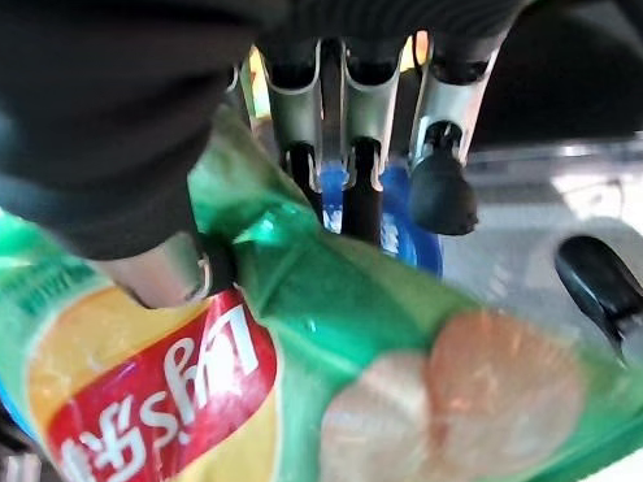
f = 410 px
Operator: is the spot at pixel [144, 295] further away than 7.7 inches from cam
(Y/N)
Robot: N
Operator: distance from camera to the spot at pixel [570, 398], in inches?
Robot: The range from the camera to the spot at pixel [570, 398] is 3.5 inches.
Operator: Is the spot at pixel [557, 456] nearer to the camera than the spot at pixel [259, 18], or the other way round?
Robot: Of the spot at pixel [557, 456] and the spot at pixel [259, 18], the one nearer the lens is the spot at pixel [259, 18].
